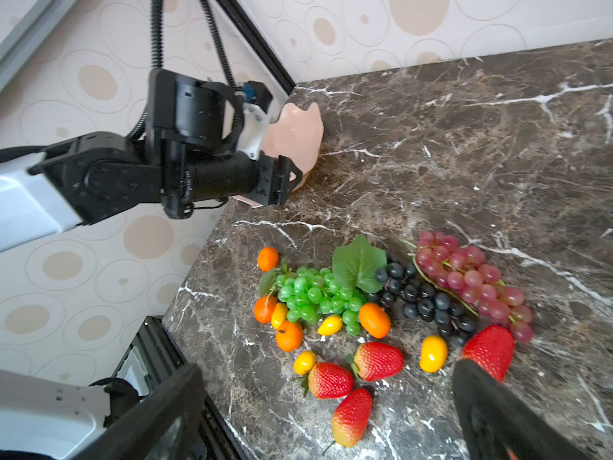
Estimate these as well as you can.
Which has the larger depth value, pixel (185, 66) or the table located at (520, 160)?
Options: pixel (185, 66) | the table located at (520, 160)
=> pixel (185, 66)
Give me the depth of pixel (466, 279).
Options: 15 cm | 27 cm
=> 27 cm
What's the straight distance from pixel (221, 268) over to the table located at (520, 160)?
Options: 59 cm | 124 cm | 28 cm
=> 59 cm
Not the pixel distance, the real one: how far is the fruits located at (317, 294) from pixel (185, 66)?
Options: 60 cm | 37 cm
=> 60 cm
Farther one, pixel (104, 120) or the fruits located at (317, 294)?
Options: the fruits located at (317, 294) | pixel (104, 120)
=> pixel (104, 120)
